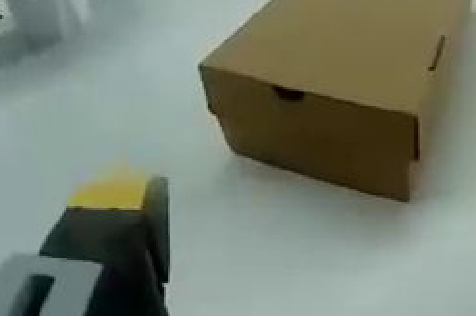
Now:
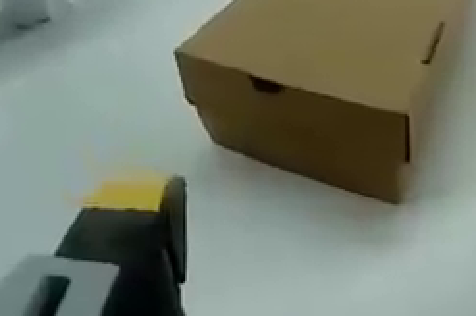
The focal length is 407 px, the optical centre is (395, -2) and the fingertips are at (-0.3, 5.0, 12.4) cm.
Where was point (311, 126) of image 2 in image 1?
[328, 130]
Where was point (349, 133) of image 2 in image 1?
[364, 135]
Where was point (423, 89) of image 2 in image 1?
[428, 96]
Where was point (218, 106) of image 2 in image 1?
[239, 116]
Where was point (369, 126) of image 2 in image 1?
[381, 128]
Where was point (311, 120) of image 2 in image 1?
[327, 126]
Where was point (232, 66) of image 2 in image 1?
[255, 77]
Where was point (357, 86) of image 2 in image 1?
[370, 91]
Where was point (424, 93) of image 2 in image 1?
[430, 100]
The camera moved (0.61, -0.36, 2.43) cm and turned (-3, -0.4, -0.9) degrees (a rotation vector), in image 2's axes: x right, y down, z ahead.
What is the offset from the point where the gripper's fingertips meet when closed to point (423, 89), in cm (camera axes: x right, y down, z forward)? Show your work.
Same point in image 1: (428, 96)
Lens distortion: small
Corrected for the turn = (428, 96) rotated by (3, 0.4, 0.9) degrees = (429, 74)
Disparity in y = 74 − 89 = -15 px
Pixels from centre = 74 − (-2) = 76 px
Depth = (focal length × move down − pixels from centre × move ahead) ÷ disparity = (407 × (-0.36) − 76 × 2.43) ÷ (-15) = (-146.52 − 184.68) ÷ (-15) = -331.2 ÷ (-15) = 22.1 cm
Right of the camera = (x − centre x) × depth ÷ focal length = (423 − 395) × 22.1 ÷ 407 = 1.5 cm
Down from the camera = (y − centre y) × depth ÷ focal length = (89 − (-2)) × 22.1 ÷ 407 = 4.9 cm
Offset = (right, down, depth) − fingertips = (1.5, 4.9, 22.1) − (-0.3, 5.0, 12.4) = (1.8, -0.1, 9.7) cm
Between the fingers? no
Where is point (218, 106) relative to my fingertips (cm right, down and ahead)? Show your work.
Same point in image 1: (239, 116)
Lens distortion: significant, but it mostly cancels in the depth
Corrected for the turn = (239, 116) rotated by (3, 0.4, 0.9) degrees = (243, 91)
Disparity in x = 243 − 218 = 25 px
Pixels from centre = 243 − 395 = -152 px
Depth = (focal length × move right − pixels from centre × move ahead) ÷ disparity = (407 × 0.61 − (-152) × 2.43) ÷ 25 = (248.27 − (-369.36)) ÷ 25 = 617.63 ÷ 25 = 24.7 cm
Right of the camera ≈ -11.8 cm
Down from the camera ≈ 7.2 cm
Offset = (right, down, depth) − fingertips = (-11.8, 7.2, 24.7) − (-0.3, 5.0, 12.4) = (-11.5, 2.2, 12.3) cm
Between the fingers? no
